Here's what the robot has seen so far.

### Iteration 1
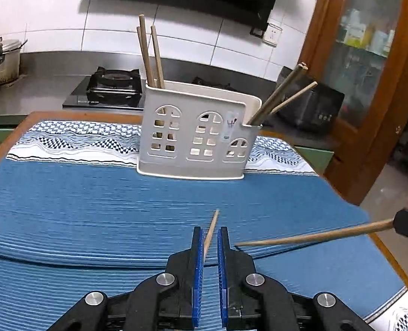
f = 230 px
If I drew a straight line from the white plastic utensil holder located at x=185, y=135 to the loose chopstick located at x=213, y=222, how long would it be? 132 mm
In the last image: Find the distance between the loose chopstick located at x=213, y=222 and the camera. 310 mm
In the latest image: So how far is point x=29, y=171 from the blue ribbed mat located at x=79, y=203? 121 mm

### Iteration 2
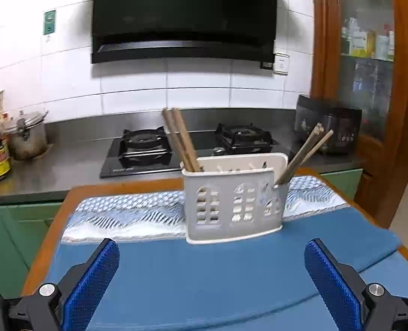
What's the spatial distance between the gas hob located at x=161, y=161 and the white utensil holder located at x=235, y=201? 487 mm
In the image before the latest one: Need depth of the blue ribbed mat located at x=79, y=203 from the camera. 276 mm
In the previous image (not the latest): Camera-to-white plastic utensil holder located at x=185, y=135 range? 343 mm
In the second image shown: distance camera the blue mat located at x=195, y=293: 304 mm
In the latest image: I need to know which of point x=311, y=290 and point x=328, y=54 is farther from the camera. point x=328, y=54
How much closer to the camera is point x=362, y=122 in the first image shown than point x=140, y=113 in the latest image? 225 mm
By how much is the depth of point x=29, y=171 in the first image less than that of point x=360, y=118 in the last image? 556 mm
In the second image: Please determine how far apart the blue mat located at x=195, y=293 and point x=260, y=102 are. 1122 mm
